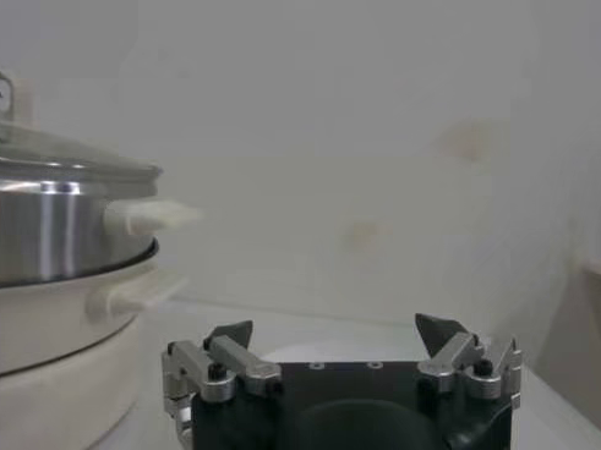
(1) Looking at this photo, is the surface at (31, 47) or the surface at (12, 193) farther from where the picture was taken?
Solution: the surface at (31, 47)
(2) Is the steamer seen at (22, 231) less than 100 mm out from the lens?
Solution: nope
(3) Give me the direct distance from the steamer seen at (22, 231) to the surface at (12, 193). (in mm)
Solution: 23 mm
